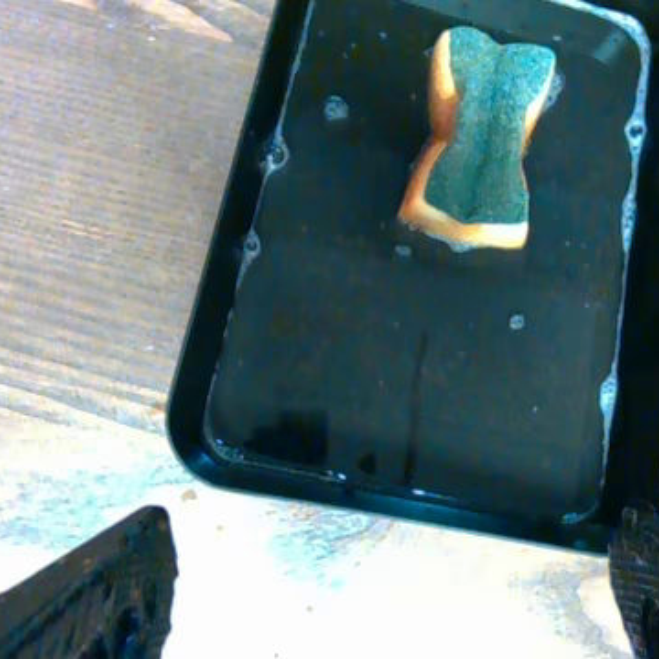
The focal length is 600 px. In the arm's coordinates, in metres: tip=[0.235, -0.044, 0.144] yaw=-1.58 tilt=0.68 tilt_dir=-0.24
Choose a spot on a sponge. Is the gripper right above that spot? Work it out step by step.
Sponge: pixel (465, 202)
Spot straight below the gripper: (322, 486)
Gap right in the image ≈ 0.052 m
Gap up in the image ≈ 0.114 m
Image right, in the arm's axes = (cos(yaw), sin(yaw)) = (cos(-1.58), sin(-1.58)) = (-0.009, -1.000)
Image up, in the arm's axes = (-sin(yaw), cos(yaw)) = (1.000, -0.009)
Move = gap right × image right + gap up × image up = 0.052 × (-0.009, -1.000) + 0.114 × (1.000, -0.009) = (0.114, -0.053) m
Target = tip + move = (0.235, -0.044) + (0.114, -0.053) = (0.349, -0.097) m
Length of the move = √(0.114² + (-0.053)²) = 0.126 m
Lined up (within 0.02 m)? 0.126 ≥ 0.02, so no
